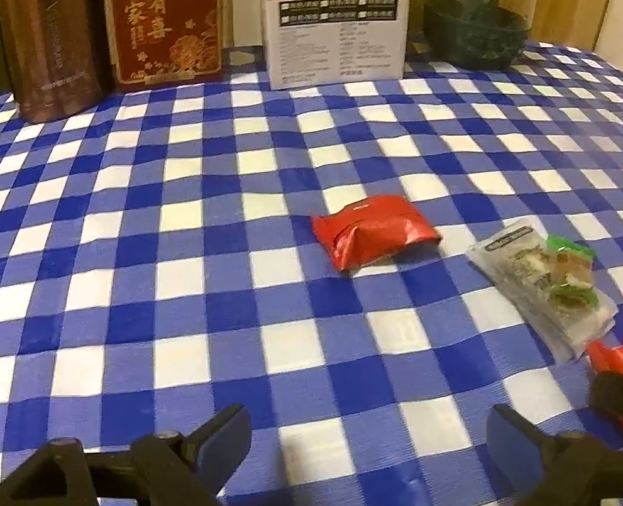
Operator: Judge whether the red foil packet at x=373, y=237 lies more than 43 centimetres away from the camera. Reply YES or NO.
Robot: NO
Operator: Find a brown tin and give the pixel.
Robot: x=48, y=26
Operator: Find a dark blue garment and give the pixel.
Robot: Not visible
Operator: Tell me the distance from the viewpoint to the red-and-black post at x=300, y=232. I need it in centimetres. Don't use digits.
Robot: No red-and-black post visible
